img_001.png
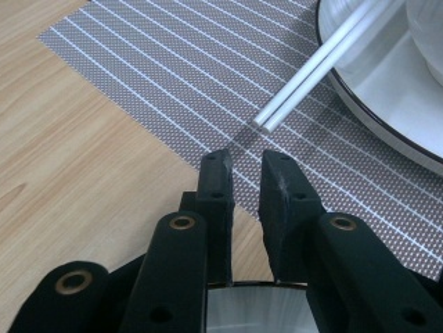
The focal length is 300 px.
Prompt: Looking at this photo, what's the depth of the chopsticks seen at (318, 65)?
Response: 13.2 centimeters

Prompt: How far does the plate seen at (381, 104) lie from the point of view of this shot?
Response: 15.6 centimeters

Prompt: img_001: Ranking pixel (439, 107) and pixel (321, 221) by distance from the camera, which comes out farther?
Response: pixel (439, 107)

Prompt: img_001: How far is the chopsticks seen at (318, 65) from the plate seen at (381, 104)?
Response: 4.8 centimeters

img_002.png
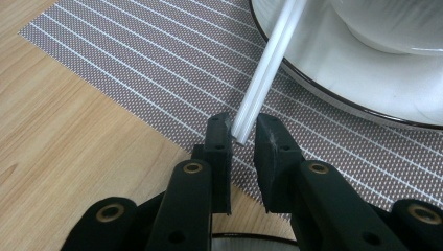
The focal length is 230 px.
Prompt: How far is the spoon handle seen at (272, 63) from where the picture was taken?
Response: 10.7 centimeters

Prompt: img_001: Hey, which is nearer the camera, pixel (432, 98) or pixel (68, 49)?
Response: pixel (432, 98)

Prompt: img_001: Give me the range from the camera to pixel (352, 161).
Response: 15.2 centimeters

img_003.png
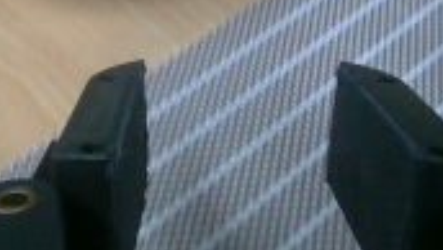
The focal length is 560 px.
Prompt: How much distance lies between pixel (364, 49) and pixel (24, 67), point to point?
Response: 10.2 centimeters

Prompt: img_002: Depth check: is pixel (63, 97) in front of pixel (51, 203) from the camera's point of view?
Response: nope

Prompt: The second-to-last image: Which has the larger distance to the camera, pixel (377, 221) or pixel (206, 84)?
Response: pixel (206, 84)

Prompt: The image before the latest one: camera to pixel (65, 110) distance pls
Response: 14.9 centimeters

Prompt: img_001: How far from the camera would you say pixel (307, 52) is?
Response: 18.8 centimeters

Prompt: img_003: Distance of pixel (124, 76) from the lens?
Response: 9.5 centimeters

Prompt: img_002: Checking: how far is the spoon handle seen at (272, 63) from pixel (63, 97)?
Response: 14.0 centimeters

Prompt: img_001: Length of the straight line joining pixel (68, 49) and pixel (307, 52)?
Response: 15.8 centimeters

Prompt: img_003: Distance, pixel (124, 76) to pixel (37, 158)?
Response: 6.6 centimeters

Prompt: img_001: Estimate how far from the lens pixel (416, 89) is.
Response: 16.1 centimeters

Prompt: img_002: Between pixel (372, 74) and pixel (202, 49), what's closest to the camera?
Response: pixel (372, 74)

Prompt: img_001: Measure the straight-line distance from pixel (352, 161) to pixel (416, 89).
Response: 5.5 centimeters

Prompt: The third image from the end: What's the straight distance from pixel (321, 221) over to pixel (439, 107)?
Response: 12.7 centimeters

